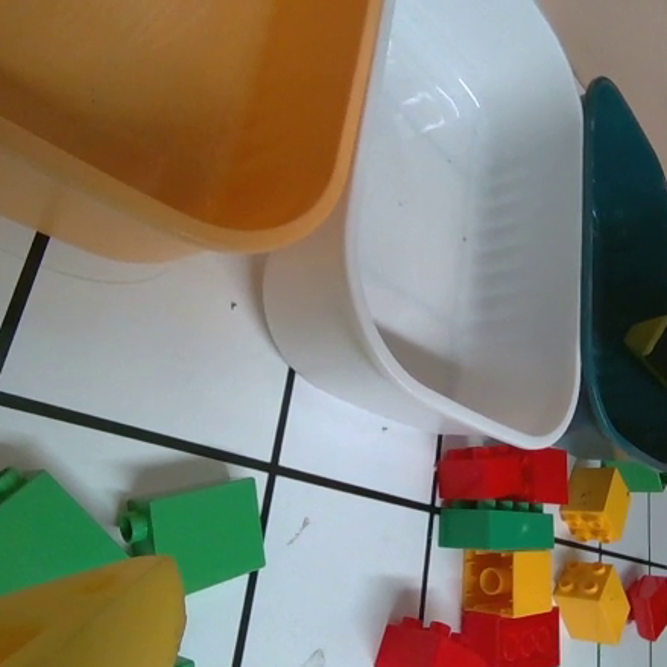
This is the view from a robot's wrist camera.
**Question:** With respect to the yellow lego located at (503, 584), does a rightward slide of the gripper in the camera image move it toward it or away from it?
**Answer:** toward it

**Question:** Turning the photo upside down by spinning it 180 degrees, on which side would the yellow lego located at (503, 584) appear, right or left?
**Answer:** left

